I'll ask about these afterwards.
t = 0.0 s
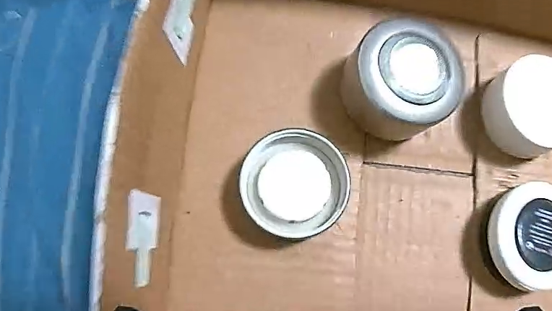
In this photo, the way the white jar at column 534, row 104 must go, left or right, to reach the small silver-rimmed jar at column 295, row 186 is left.
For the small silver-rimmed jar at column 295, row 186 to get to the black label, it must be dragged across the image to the right.
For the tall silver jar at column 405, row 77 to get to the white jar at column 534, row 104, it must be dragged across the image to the right.
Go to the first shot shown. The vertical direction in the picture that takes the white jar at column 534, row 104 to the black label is down.
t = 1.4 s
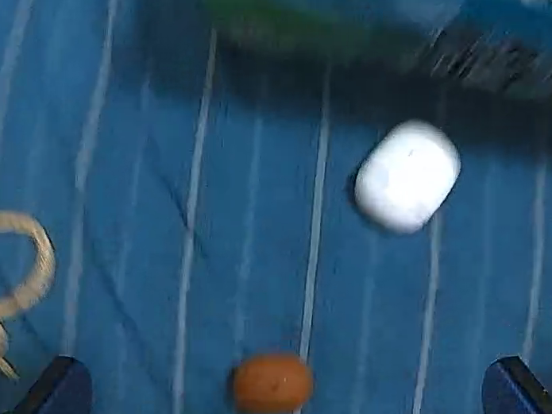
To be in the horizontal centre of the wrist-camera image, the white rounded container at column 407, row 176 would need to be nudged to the left.
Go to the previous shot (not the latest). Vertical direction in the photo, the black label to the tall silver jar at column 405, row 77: up.
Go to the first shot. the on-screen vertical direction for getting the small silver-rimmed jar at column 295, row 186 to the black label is down
